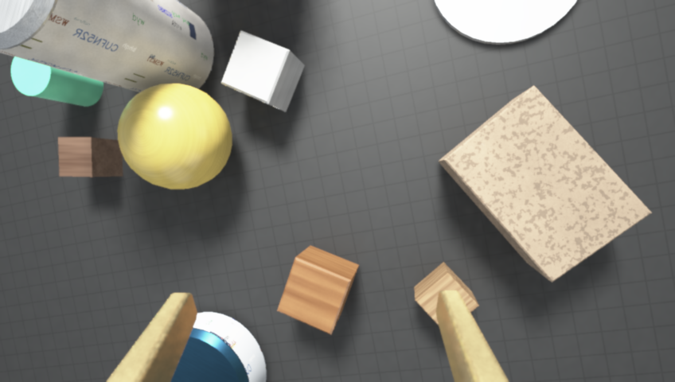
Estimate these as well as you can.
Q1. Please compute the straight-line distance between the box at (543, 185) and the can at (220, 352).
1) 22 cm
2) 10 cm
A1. 1)

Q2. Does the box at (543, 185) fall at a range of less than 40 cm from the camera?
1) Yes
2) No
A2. 1)

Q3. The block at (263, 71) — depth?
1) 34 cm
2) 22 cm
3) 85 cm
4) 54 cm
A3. 2)

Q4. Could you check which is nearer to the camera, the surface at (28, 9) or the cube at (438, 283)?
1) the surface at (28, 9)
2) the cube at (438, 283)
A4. 1)

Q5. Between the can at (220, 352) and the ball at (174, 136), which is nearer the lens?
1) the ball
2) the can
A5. 1)

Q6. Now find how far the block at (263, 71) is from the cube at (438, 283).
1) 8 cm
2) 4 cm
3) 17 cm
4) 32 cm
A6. 3)

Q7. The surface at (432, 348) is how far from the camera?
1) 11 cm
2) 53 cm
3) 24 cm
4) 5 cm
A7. 3)

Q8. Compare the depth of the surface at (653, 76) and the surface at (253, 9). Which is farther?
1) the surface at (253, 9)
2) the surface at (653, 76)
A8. 1)

